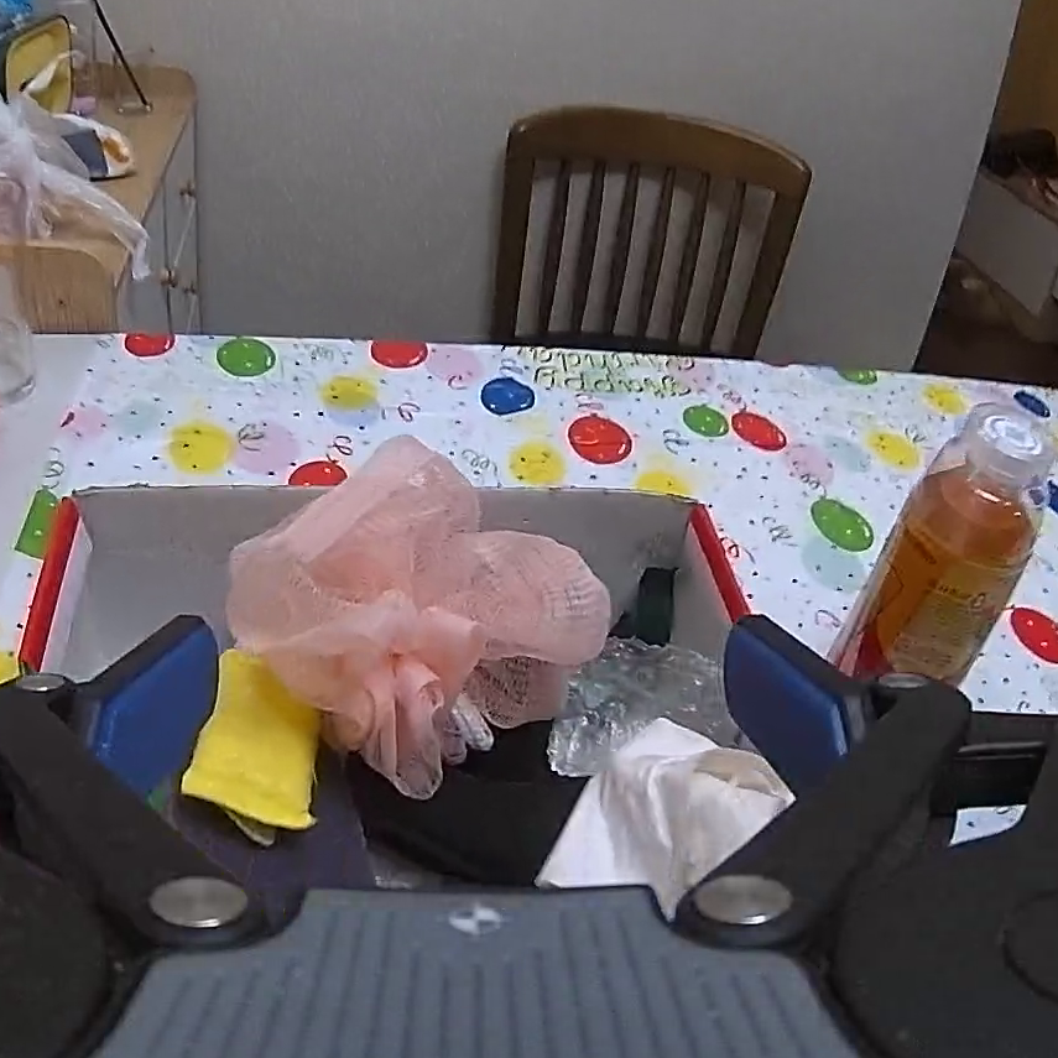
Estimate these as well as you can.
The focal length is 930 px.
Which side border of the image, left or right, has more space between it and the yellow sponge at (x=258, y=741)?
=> Right.
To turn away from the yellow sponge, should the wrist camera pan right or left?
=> Right.
